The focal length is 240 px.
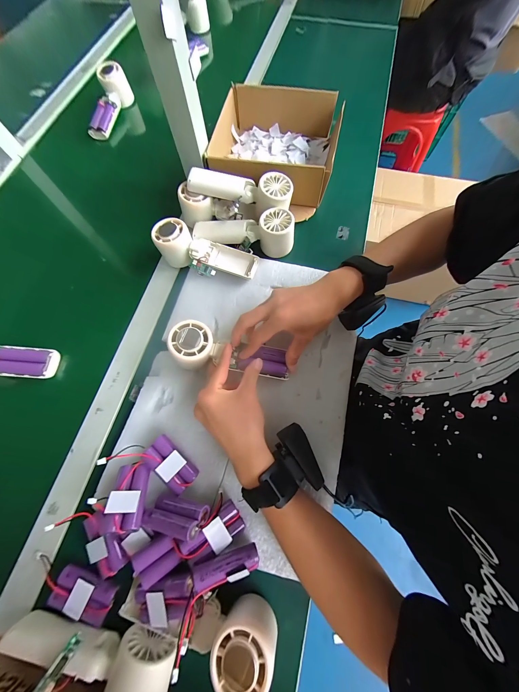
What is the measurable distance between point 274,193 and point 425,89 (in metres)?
1.031

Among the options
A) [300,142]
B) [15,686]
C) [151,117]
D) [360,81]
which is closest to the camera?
[15,686]

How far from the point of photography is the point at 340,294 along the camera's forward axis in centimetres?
29.0

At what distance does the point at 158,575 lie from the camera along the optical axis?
0.250m

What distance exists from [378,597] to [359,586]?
0.079ft

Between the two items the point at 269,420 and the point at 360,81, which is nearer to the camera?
the point at 269,420

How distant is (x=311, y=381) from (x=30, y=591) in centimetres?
41.1

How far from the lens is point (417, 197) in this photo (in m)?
1.057

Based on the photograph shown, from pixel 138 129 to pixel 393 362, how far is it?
2.624ft

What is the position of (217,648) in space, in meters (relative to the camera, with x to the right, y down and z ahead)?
(-0.038, 0.275, 0.218)

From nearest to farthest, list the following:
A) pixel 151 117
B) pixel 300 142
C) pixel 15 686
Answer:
pixel 15 686 < pixel 300 142 < pixel 151 117

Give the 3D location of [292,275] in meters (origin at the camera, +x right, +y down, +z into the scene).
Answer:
(0.053, -0.113, 0.388)

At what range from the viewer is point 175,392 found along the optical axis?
33.6 centimetres

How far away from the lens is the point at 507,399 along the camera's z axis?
17.8 cm

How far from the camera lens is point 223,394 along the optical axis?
0.271 meters

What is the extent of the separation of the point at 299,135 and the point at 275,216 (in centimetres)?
24.2

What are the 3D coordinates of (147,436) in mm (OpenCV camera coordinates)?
(-146, 118, 313)

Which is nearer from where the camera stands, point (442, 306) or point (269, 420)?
point (442, 306)

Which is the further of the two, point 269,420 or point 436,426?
point 269,420

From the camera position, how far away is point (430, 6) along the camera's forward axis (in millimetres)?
858

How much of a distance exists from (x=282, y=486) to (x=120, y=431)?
22.4 centimetres

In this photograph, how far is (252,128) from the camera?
19.59 inches

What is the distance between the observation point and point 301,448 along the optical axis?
277 millimetres
